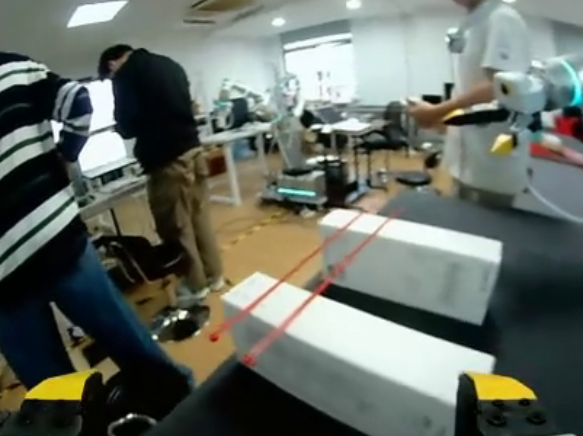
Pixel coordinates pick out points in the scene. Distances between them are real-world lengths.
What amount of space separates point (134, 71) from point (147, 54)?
0.475 feet

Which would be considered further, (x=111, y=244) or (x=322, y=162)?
(x=322, y=162)

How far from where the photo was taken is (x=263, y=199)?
319.0cm

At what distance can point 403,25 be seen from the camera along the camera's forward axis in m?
4.103

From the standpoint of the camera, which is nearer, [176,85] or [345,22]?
[176,85]

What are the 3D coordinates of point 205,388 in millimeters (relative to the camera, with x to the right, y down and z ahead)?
(-105, 209, 327)

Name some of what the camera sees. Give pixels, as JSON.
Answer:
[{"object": "bench", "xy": [567, 307]}]

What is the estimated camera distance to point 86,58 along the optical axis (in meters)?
3.634

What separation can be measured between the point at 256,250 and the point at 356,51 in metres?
4.304

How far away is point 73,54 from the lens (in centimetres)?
321.9

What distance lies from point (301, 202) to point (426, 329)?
99.68 inches

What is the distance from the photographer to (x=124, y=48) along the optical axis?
1265 millimetres

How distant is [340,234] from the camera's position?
46.0cm

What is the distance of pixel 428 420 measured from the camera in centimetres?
18.8

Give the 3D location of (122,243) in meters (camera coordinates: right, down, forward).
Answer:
(-0.777, 0.105, 1.269)

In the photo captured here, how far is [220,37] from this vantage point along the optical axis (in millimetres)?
4702

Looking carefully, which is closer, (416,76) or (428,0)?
(428,0)

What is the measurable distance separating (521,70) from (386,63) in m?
4.703
